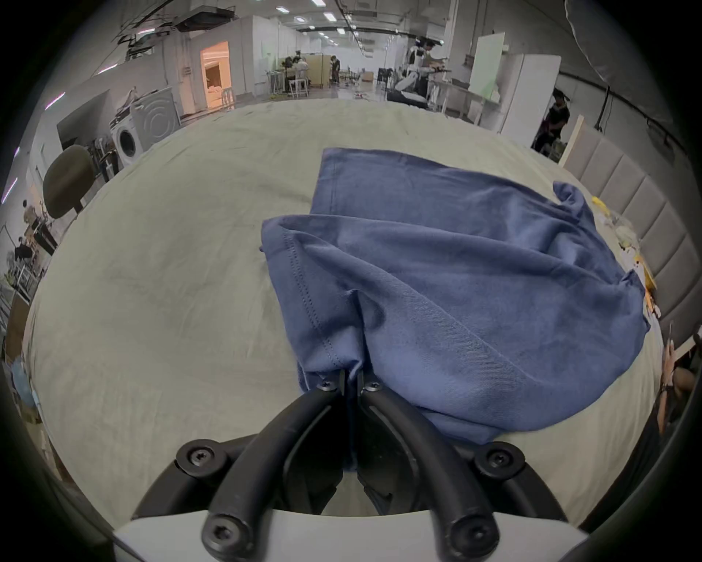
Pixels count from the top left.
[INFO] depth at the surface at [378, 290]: 11.7 cm
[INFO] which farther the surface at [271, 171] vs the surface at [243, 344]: the surface at [271, 171]
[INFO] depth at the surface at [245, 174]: 20.2 cm
